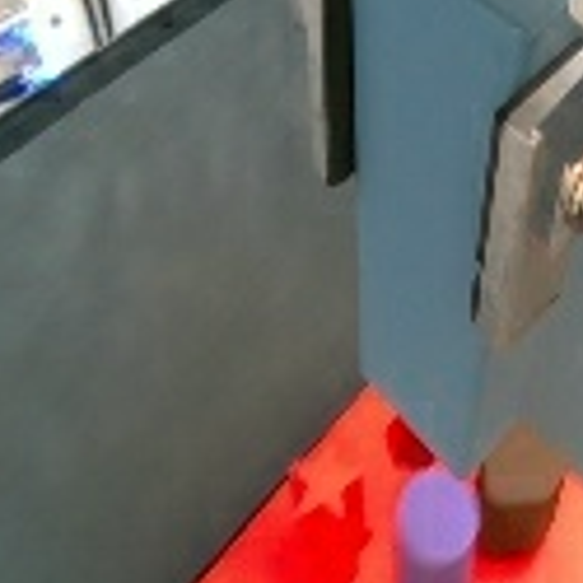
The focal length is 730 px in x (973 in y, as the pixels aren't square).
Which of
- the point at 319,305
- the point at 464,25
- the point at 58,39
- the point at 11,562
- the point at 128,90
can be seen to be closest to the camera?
the point at 464,25

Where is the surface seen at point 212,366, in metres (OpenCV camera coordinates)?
(-0.047, 0.035, 0.452)

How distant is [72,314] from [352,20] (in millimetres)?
308

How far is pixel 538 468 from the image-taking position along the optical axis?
1.131 ft

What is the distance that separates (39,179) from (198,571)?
0.622ft

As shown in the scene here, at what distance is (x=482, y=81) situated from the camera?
0.125 metres

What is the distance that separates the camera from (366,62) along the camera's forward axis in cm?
14.9

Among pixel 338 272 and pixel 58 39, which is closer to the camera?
pixel 338 272

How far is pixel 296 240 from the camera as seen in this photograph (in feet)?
1.573

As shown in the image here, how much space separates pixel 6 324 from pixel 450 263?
1.008ft

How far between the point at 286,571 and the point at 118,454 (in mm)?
111

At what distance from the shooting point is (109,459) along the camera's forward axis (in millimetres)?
423

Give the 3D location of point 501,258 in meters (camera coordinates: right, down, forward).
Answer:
(0.039, -0.005, 0.132)

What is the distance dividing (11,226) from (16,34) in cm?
30.2

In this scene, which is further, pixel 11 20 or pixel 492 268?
pixel 11 20

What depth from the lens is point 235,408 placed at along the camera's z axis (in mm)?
457

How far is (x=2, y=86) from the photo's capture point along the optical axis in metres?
0.644

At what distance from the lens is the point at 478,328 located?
0.153 m

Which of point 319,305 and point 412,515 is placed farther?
point 319,305

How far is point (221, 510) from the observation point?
0.450 m

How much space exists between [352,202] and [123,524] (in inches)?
8.38

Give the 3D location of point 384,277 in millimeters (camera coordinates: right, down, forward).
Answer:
(23, -2, 178)

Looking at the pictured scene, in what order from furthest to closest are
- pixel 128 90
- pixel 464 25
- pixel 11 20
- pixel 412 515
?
pixel 11 20 > pixel 128 90 > pixel 412 515 > pixel 464 25
